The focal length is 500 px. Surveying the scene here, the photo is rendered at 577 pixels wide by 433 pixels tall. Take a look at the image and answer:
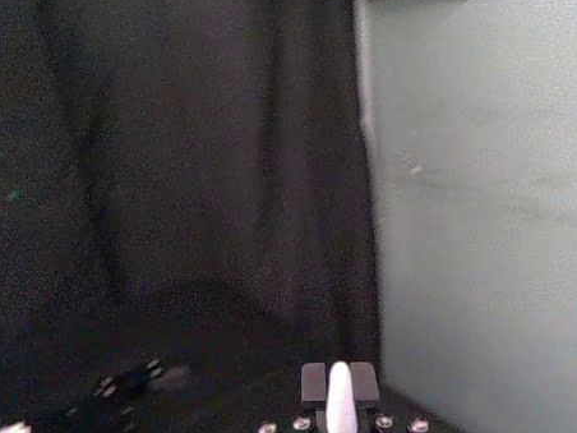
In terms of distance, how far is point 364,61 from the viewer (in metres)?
0.88

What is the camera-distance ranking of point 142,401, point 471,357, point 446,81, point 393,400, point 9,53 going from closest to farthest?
point 393,400
point 142,401
point 9,53
point 446,81
point 471,357

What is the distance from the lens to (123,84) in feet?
2.57

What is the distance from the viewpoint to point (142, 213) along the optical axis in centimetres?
86.7

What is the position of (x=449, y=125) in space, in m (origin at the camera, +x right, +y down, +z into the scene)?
(0.259, -0.146, 0.791)

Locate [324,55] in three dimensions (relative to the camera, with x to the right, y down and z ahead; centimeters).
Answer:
(6.4, -28.3, 86.7)

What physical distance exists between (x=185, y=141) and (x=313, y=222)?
11.39 inches

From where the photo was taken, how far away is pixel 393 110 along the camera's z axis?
873 mm

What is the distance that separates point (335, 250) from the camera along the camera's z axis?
98.2 centimetres

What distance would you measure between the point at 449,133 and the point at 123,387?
1.980 feet

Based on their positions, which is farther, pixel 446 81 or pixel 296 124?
pixel 296 124

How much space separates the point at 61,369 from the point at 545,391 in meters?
0.73

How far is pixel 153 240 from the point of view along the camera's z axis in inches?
35.11

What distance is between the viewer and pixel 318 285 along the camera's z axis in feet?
3.33

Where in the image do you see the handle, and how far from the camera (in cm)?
(340, 408), 14.1 cm

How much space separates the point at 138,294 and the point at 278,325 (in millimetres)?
286

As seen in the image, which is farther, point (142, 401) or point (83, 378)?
point (83, 378)

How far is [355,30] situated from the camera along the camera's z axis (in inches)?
33.96
